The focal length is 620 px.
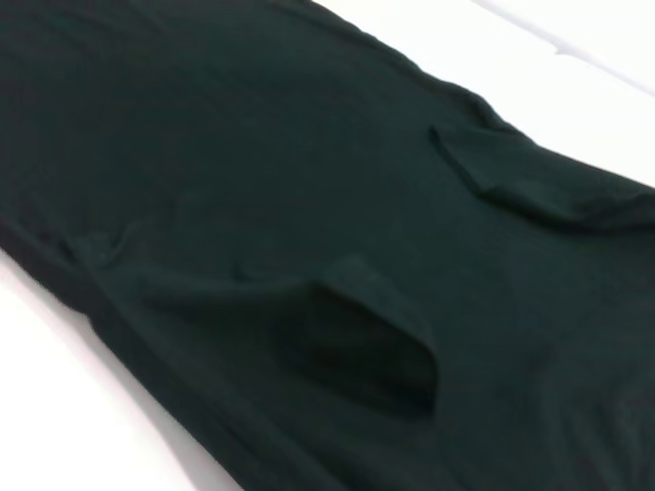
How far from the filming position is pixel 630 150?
64.7cm

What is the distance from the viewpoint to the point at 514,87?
27.84 inches

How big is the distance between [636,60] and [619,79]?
0.114 feet

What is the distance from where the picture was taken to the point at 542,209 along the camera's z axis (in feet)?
1.549

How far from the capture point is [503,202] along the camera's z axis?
472mm

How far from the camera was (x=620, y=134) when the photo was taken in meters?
0.680

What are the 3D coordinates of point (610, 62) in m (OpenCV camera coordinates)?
(0.411, -0.264, 0.892)

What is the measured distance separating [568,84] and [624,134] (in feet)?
0.406

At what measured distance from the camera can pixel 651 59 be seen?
0.857 meters

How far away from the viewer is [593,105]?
28.93 inches

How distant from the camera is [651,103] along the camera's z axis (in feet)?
2.679

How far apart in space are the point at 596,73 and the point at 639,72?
69 millimetres

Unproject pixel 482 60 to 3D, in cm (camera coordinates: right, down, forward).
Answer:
(19.4, -22.6, 75.3)

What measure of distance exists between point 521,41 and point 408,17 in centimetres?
17.8

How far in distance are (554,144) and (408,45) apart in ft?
0.712

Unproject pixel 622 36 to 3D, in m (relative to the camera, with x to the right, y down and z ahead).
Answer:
(0.419, -0.296, 0.873)

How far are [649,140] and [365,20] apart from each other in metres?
0.348

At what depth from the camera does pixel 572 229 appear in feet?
1.557
